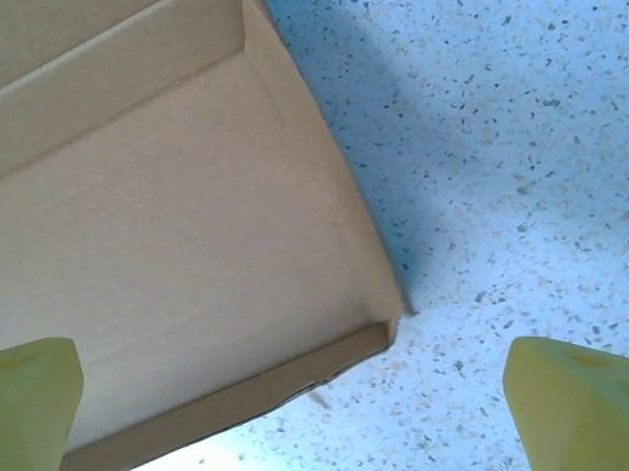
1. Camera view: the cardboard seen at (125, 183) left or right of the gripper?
Left.
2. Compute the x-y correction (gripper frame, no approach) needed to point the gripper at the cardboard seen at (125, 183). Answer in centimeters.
Left: 9.0 cm, down: 4.3 cm.
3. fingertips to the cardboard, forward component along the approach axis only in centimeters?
16.8 cm.
